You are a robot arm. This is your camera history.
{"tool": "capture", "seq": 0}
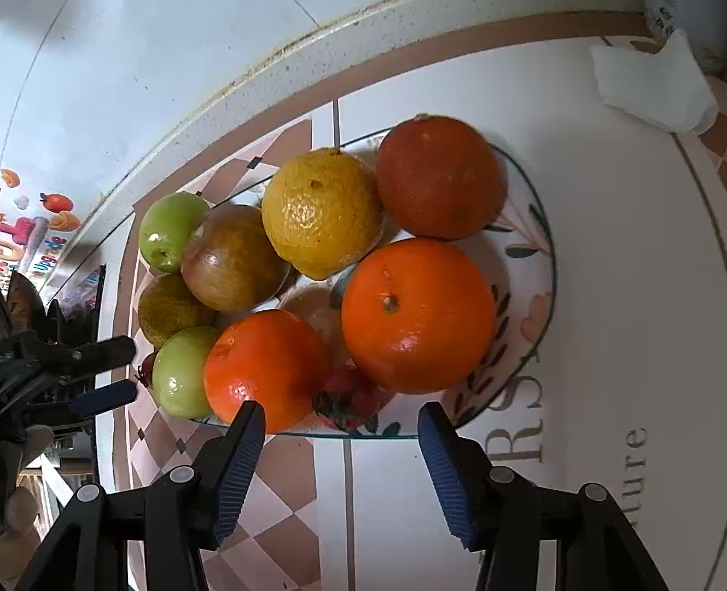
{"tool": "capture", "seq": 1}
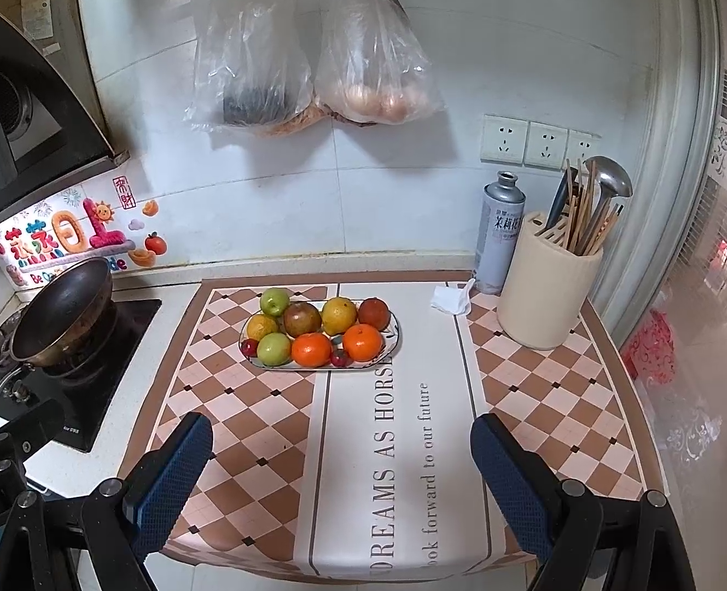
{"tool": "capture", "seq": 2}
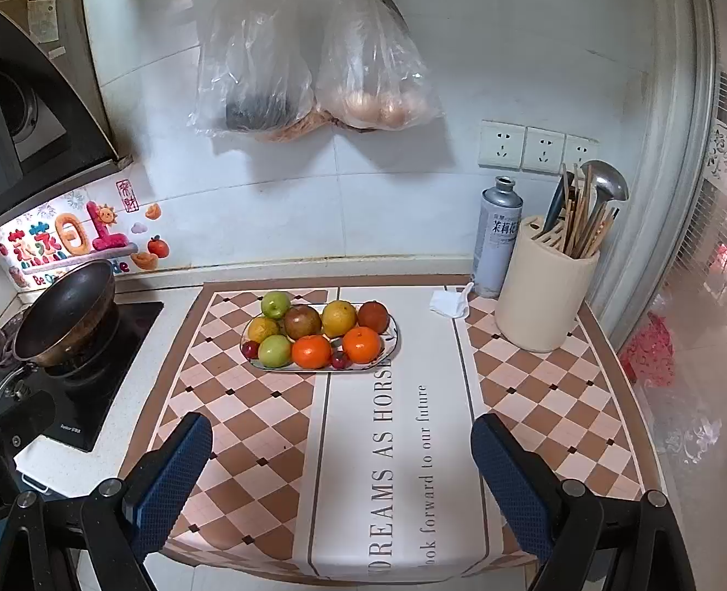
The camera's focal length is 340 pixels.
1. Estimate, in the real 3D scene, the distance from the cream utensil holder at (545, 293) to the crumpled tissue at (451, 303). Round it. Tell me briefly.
Just about 21 centimetres.
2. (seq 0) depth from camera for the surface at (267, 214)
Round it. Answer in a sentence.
I'd say 15 centimetres.
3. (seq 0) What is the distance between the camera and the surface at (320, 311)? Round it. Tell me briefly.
Estimated at 19 centimetres.
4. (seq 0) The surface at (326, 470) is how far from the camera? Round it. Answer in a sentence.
The depth is 17 centimetres.
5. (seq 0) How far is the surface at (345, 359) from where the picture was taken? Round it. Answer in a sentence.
I'd say 18 centimetres.
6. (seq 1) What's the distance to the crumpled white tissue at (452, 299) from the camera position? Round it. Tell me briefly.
Somewhere near 64 centimetres.
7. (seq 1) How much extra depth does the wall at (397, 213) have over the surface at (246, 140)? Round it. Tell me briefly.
Around 11 centimetres, I think.
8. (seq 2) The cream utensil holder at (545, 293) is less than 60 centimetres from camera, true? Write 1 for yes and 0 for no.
1
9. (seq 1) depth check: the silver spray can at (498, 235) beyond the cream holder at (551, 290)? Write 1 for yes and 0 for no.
1
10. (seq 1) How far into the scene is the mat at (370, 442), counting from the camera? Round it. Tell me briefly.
About 44 centimetres.
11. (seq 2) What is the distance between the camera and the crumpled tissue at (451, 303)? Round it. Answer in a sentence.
It's about 65 centimetres away.
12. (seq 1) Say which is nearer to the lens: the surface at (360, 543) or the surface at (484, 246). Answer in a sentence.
It's the surface at (360, 543).
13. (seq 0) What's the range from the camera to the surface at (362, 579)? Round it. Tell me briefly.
Somewhere near 14 centimetres.
